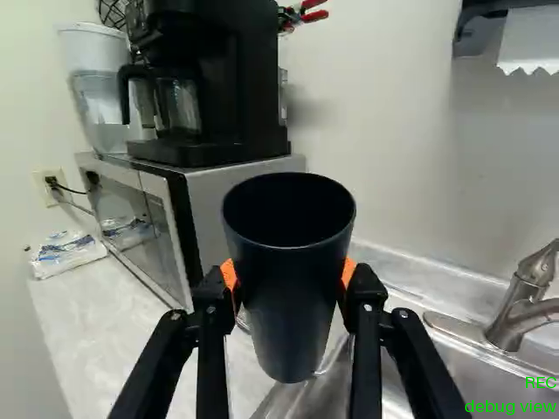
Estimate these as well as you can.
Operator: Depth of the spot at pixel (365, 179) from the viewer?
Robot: 554mm.
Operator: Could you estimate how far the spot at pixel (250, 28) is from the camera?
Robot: 361mm.
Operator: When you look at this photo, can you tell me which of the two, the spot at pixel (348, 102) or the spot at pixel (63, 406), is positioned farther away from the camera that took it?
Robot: The spot at pixel (348, 102).
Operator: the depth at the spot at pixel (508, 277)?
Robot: 440mm.
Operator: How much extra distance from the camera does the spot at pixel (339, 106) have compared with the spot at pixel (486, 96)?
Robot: 157mm.
